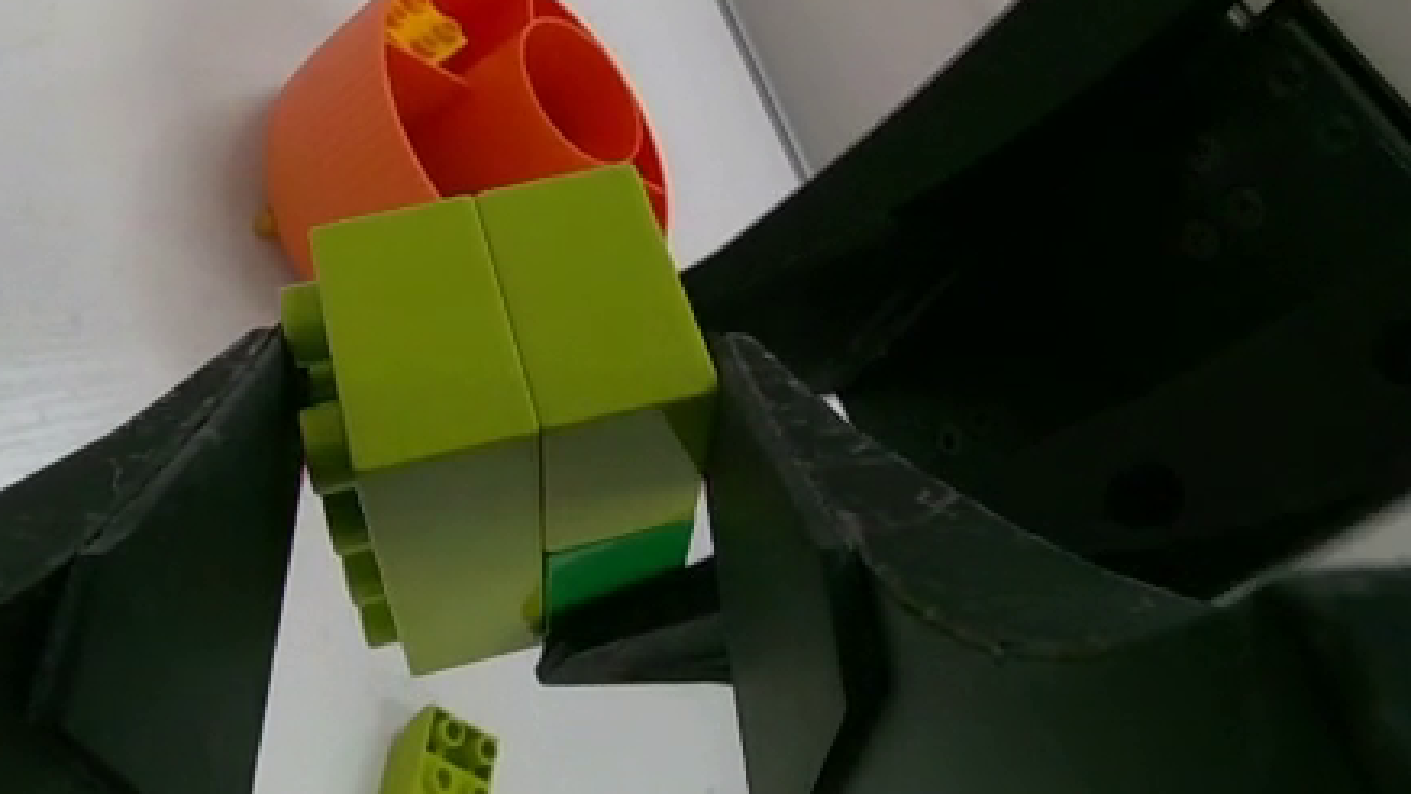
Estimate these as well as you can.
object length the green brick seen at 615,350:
4.4 cm.
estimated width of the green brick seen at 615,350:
1.9 cm.
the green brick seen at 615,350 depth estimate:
13.3 cm.
